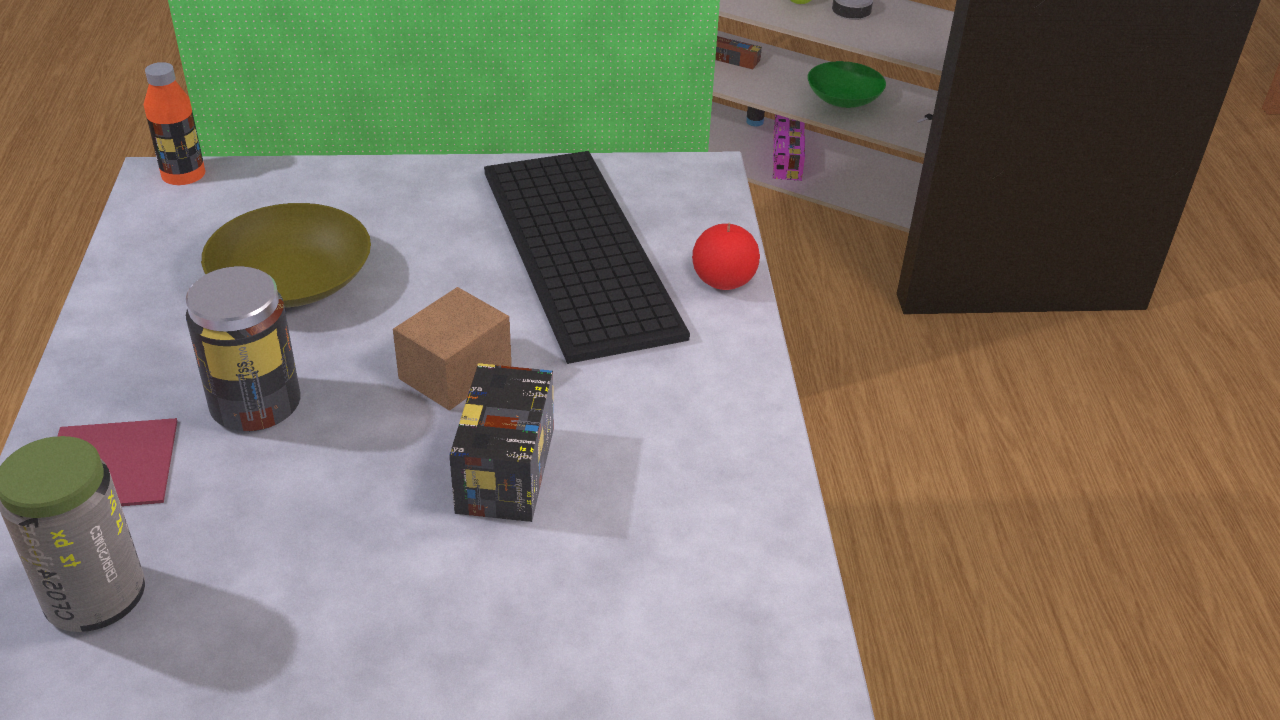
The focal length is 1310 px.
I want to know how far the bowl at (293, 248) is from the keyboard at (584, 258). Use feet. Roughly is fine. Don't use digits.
one foot

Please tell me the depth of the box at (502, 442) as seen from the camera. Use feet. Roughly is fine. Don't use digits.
four feet

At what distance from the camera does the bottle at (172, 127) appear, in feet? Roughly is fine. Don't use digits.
five feet

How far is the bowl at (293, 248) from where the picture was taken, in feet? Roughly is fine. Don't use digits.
five feet

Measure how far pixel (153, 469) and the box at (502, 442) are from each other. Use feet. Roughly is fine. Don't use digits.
one foot

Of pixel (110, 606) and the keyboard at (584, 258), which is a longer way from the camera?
the keyboard at (584, 258)

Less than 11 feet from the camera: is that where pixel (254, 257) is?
yep

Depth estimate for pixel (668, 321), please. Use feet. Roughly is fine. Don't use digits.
four feet

